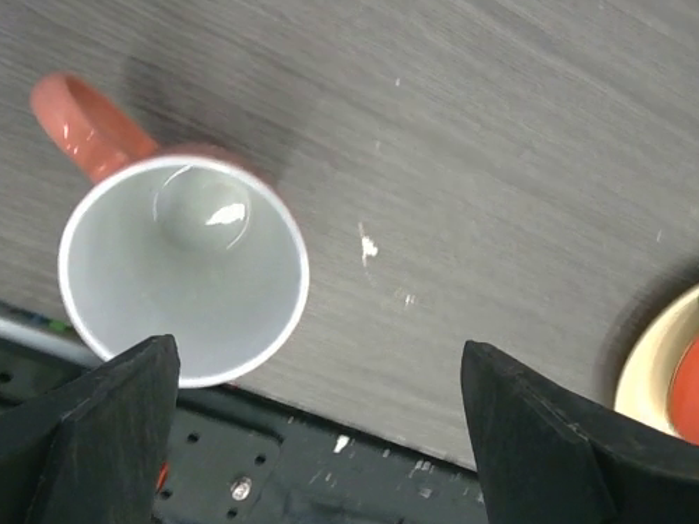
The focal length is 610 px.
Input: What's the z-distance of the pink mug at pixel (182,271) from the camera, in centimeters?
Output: It's roughly 28.8 cm from the lens.
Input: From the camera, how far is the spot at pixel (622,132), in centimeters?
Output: The spot at pixel (622,132) sits about 32.1 cm away.
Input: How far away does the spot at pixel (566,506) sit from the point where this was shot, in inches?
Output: 3.4 in from the camera.
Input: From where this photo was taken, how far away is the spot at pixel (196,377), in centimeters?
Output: Close to 21.0 cm.
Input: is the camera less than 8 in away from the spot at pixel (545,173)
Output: no
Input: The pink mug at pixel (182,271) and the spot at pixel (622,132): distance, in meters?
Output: Somewhere around 0.236 m.
